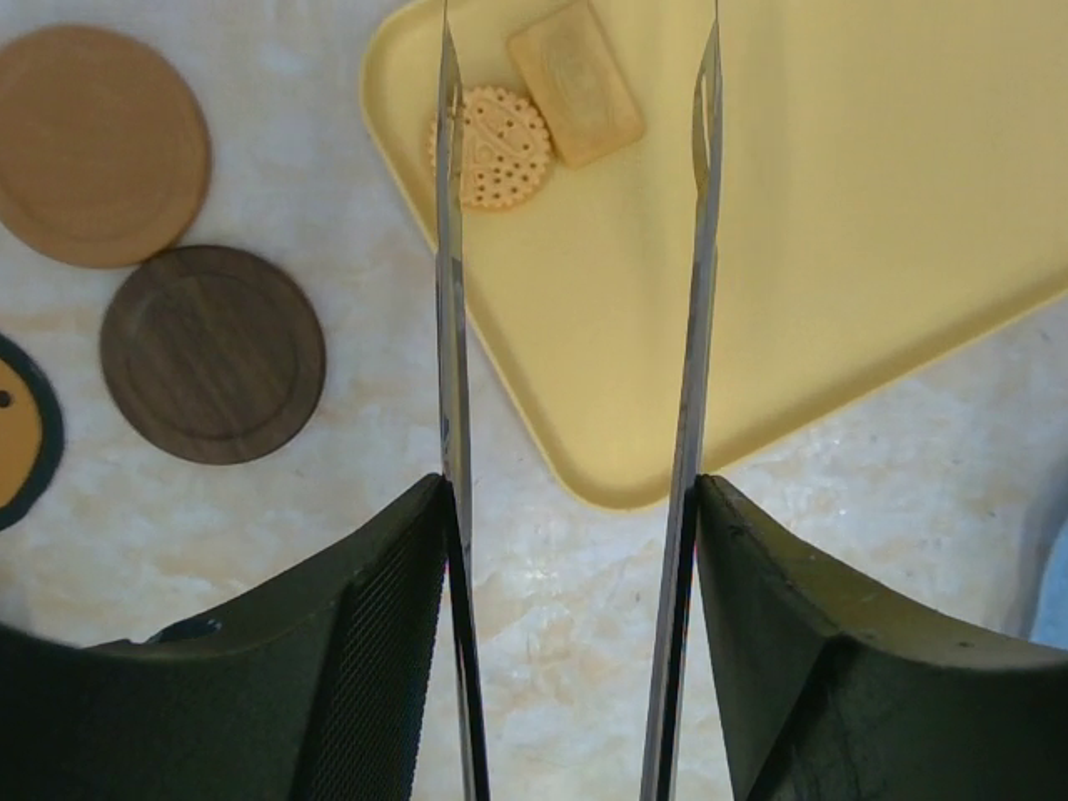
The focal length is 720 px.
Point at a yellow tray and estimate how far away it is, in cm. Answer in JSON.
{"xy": [965, 159], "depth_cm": 30.3}
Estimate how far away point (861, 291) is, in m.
0.31
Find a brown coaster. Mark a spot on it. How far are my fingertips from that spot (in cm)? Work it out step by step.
Where the fingertips would meet: pixel (572, 494), depth ~ 14.9 cm
Brown coaster: pixel (209, 337), depth ~ 29.2 cm
Forward = object depth - fingertip depth = 29.2 - 14.9 = 14.3 cm
Right of the fingertips ~ -14.8 cm
Down from the fingertips ~ -4.5 cm
Distance = sqrt(forward**2 + right**2 + down**2) = sqrt(14.3**2 + (-14.8)**2 + (-4.5)**2) = 21.1 cm
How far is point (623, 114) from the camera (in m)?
0.28
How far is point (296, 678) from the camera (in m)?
0.06
